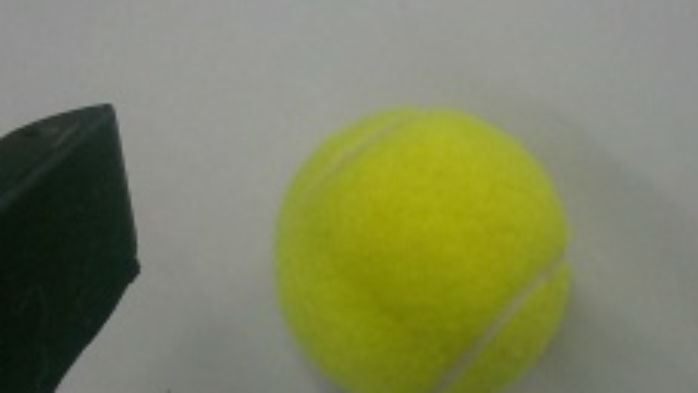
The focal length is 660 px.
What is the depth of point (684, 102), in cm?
18.9
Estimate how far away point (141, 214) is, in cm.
20.9
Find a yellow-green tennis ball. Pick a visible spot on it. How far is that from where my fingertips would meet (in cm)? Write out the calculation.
Where the fingertips would meet: pixel (456, 190), depth ≈ 11.2 cm
Yellow-green tennis ball: pixel (422, 236), depth ≈ 12.2 cm
Ahead = object depth - fingertip depth = 12.2 - 11.2 = 1.0 cm
Right of the fingertips ≈ -0.5 cm
Down from the fingertips ≈ 0.9 cm
Straight-line distance = √(ahead² + right² + down²) = √(1.0² + (-0.5)² + 0.9²) = 1.4 cm
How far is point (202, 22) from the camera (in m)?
0.24
